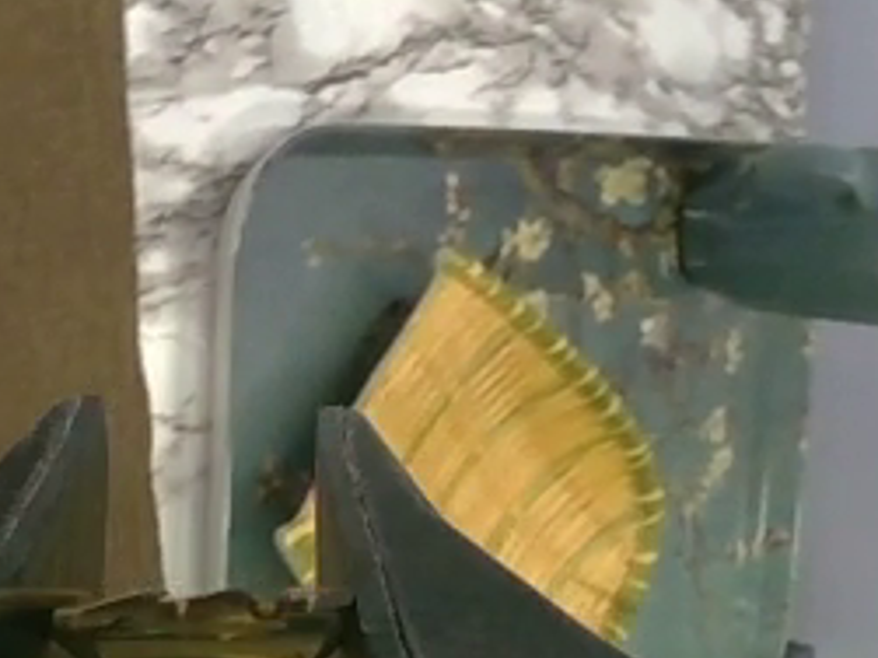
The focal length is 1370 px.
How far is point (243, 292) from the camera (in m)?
0.462
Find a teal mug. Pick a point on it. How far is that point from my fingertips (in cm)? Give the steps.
Where the fingertips would meet: at (209, 438), depth: about 14.9 cm
Teal mug: at (792, 229), depth: about 61.3 cm
Ahead = object depth - fingertip depth = 61.3 - 14.9 = 46.4 cm
Right of the fingertips: about 24.1 cm
Down from the fingertips: about -3.5 cm
Distance = sqrt(ahead^2 + right^2 + down^2) = sqrt(46.4^2 + 24.1^2 + (-3.5)^2) = 52.4 cm
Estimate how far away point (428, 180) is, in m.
0.528
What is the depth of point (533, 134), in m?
0.558
